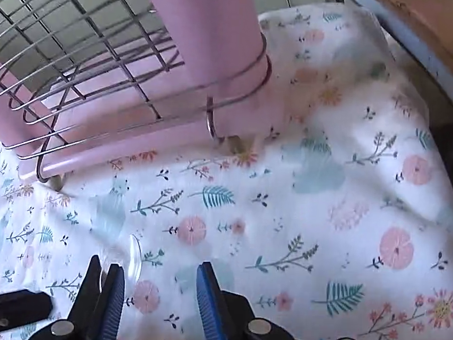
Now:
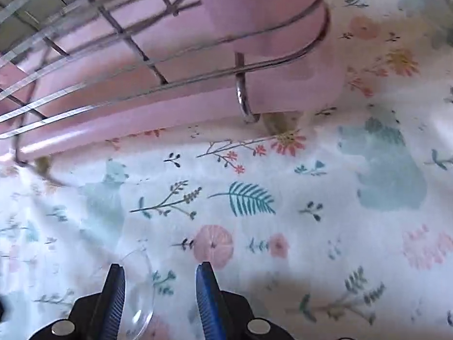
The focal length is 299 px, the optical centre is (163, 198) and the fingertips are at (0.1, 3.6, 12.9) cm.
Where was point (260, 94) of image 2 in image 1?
[223, 123]
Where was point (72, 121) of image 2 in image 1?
[86, 146]
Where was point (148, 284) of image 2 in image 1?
[142, 259]
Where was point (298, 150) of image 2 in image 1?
[252, 163]
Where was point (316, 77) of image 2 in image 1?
[261, 109]
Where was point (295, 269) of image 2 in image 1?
[250, 240]
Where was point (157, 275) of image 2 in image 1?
[150, 254]
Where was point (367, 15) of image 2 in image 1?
[309, 65]
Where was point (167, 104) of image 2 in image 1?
[159, 132]
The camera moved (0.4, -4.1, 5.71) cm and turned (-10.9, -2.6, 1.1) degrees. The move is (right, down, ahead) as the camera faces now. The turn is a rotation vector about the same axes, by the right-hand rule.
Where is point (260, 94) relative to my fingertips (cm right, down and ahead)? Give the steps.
Match in image 1: (223, 123)
Lens distortion: too large to triangulate
Depth ≈ 12.3 cm
Right of the camera ≈ 4.4 cm
Down from the camera ≈ -4.7 cm
Offset = (right, down, depth) - fingertips = (4.4, -4.7, 12.3) - (0.1, 3.6, 12.9) = (4.3, -8.3, -0.6) cm
Between the fingers? no
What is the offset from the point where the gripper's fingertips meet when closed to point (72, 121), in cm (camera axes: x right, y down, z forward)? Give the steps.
Match in image 1: (86, 146)
Lens distortion: small
With the camera's turn undone = (86, 146) rotated by (10.9, 2.6, -1.1) degrees = (95, 87)
Shift in y = 87 - 121 = -34 px
Pixels from centre = 87 - 198 = -111 px
Depth = (focal length · move down - pixels from centre · move ahead) / shift = (299 · (-4.1) - (-111) · 5.71) / (-34) = (-1225.9 - (-633.81)) / (-34) = -592.09 / (-34) = 17.4 cm
Right of the camera ≈ -5.6 cm
Down from the camera ≈ -4.8 cm
Offset = (right, down, depth) - fingertips = (-5.6, -4.8, 17.4) - (0.1, 3.6, 12.9) = (-5.7, -8.4, 4.5) cm
Between the fingers? no
